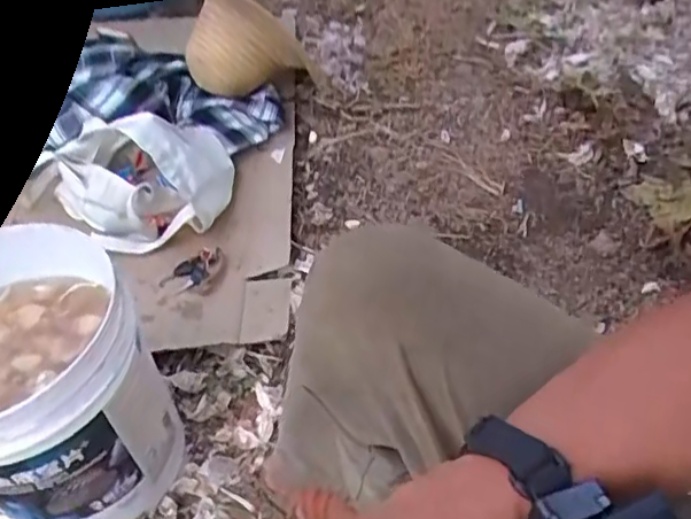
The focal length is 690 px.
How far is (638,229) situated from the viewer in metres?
1.26

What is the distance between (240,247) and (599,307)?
600 mm

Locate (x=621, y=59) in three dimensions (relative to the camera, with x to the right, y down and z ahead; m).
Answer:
(0.684, -0.496, 1.710)

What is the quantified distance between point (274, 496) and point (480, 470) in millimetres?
612

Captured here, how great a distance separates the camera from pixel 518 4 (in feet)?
5.60

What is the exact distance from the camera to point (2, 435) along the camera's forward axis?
0.63 metres

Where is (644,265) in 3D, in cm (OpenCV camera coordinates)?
(51.3, 1.1, 118.5)

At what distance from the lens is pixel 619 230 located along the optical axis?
1250 mm

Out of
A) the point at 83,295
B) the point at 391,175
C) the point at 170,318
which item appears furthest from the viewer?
the point at 391,175

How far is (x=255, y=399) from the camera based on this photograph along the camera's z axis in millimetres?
985

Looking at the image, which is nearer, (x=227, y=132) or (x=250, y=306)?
(x=250, y=306)

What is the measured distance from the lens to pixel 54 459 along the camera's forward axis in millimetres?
708

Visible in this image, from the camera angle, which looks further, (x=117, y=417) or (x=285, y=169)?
(x=285, y=169)

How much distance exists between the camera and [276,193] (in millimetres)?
1262

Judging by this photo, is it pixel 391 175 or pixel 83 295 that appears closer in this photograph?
pixel 83 295

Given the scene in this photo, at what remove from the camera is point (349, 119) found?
1479 millimetres

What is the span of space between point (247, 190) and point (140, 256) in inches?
9.15

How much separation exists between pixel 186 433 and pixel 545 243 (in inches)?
26.90

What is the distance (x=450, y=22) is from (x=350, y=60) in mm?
282

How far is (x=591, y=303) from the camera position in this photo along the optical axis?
43.23 inches

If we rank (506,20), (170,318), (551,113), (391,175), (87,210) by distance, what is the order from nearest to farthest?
(170,318) → (87,210) → (391,175) → (551,113) → (506,20)

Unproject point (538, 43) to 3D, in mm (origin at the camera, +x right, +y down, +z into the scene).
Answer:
(480, -537, 1713)

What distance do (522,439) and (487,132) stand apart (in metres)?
1.21
